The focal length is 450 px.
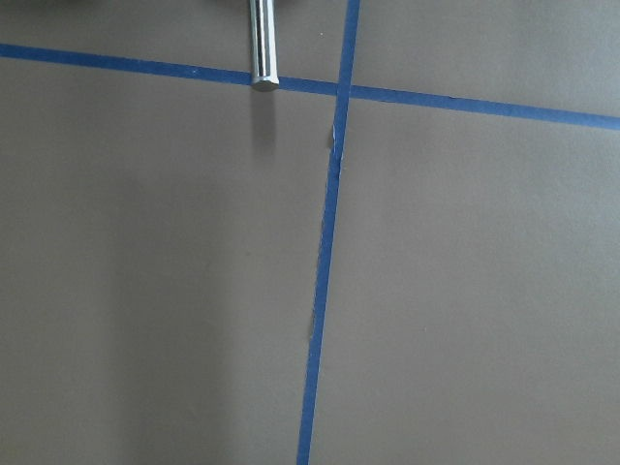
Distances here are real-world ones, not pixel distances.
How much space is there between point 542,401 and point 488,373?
5.4 centimetres

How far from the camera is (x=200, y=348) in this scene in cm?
36.2

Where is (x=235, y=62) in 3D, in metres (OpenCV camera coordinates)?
(-0.059, -0.133, 0.353)

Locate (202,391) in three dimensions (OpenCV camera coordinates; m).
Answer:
(-0.088, 0.131, 0.364)

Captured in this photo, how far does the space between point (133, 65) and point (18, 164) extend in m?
0.12

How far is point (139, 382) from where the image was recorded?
361mm

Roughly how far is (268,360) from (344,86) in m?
0.23

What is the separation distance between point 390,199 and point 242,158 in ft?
0.41

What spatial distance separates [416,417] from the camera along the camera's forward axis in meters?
0.38

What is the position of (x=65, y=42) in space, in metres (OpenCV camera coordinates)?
(-0.189, -0.146, 0.344)

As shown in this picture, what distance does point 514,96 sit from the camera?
0.37 m

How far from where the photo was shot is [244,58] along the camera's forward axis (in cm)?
35.3

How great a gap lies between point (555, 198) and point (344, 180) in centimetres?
17.8

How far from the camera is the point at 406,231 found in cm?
36.7

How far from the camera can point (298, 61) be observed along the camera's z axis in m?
0.36

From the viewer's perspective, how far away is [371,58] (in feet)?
1.18

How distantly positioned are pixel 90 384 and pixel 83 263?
3.81 inches

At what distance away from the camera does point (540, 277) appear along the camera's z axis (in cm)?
37.6
